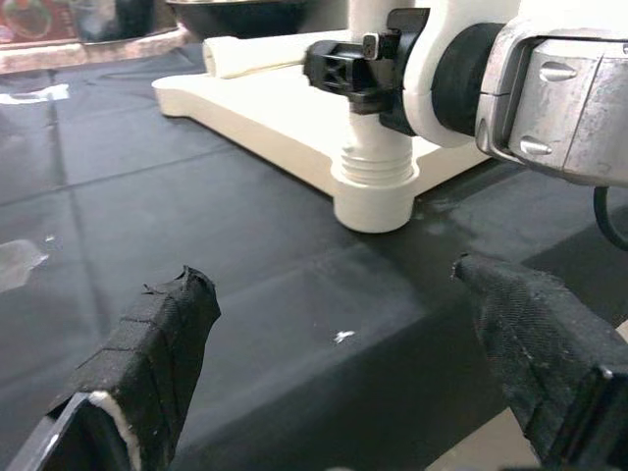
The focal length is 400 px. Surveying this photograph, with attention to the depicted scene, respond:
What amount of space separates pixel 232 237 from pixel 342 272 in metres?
0.082

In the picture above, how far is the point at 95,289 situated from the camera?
23.1cm

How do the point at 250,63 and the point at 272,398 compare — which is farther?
the point at 250,63

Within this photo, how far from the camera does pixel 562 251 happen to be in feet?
0.803

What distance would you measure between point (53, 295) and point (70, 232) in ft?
0.226

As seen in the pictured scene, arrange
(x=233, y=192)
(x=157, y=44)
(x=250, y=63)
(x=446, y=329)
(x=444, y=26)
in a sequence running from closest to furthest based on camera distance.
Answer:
(x=444, y=26)
(x=446, y=329)
(x=233, y=192)
(x=250, y=63)
(x=157, y=44)

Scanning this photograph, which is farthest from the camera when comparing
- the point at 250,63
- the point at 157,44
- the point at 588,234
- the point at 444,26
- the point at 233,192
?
the point at 157,44

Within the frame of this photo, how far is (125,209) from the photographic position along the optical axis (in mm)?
305

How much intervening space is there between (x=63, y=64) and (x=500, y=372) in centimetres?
119.7

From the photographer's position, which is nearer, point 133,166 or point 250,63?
point 133,166

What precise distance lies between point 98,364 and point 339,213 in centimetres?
21.5

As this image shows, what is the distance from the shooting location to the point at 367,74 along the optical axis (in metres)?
0.194

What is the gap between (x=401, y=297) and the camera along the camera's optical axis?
0.214m

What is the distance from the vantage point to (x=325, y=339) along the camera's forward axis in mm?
193

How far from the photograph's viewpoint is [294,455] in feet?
0.551

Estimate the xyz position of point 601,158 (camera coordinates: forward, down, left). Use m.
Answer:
(0.124, -0.024, -0.089)

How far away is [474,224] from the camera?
0.880 feet

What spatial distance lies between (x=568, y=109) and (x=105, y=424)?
0.147 m

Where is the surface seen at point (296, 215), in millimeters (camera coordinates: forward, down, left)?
(288, -15, 13)

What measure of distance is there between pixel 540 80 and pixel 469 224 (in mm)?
145

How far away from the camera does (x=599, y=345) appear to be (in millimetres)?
62

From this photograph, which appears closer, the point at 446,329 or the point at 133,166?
the point at 446,329

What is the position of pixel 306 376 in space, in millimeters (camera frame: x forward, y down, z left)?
(178, 62, 4)
